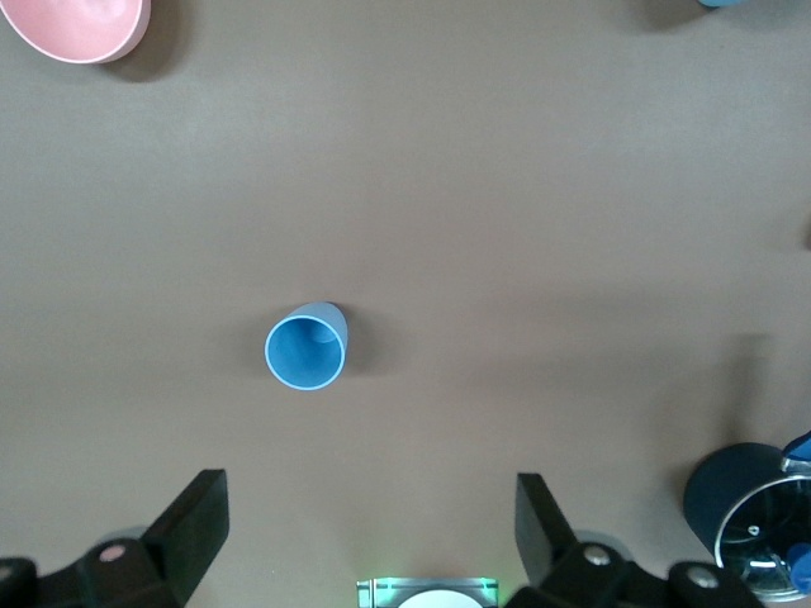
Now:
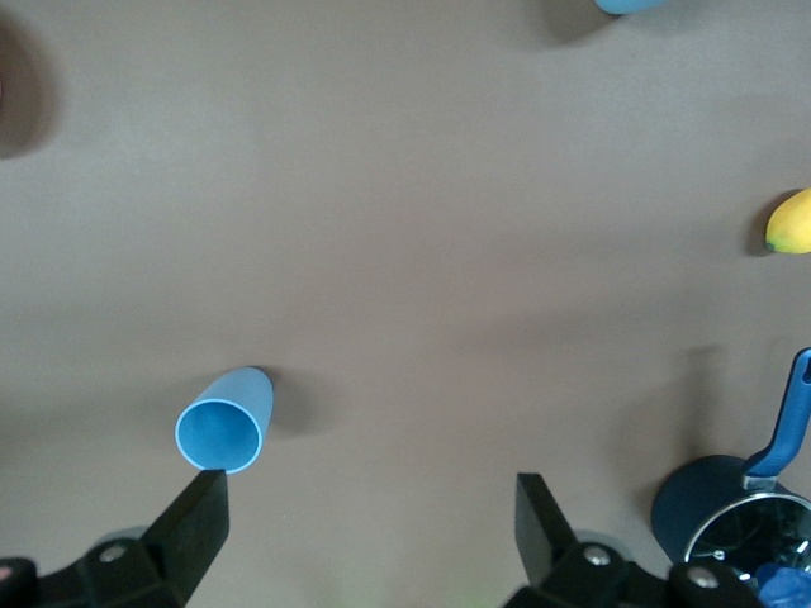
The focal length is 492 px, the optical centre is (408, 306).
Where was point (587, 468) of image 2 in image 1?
[628, 439]
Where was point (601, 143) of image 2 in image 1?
[681, 127]
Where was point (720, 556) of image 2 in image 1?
[754, 532]
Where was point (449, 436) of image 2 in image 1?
[502, 392]
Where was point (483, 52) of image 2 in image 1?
[583, 30]
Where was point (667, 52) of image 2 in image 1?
[754, 47]
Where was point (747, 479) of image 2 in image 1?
[787, 461]
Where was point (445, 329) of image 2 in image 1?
[513, 288]
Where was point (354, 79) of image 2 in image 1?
[463, 42]
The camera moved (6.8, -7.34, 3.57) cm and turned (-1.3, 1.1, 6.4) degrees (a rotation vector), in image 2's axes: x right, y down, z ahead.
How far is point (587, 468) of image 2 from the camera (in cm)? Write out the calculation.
Match in image 1: (628, 439)
Lens distortion: small
With the camera's turn undone = (628, 439) rotated by (1.3, -1.1, -6.4) degrees = (628, 402)
Shift in y = 402 − 468 = -66 px
Pixels from centre = 402 − 306 = 96 px
Depth = (focal length × move down − pixels from centre × move ahead) / shift = (492 × (-7.34) − 96 × 3.57) / (-66) = (-3611.28 − 342.72) / (-66) = -3954 / (-66) = 59.9 cm
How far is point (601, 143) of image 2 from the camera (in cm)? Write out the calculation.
Match in image 1: (681, 127)
Lens distortion: small
With the camera's turn undone = (681, 127) rotated by (1.3, -1.1, -6.4) degrees = (649, 87)
Shift in y = 87 − 143 = -56 px
Pixels from centre = 87 − 306 = -219 px
Depth = (focal length × move down − pixels from centre × move ahead) / shift = (492 × (-7.34) − (-219) × 3.57) / (-56) = (-3611.28 − (-781.83)) / (-56) = -2829.45 / (-56) = 50.5 cm
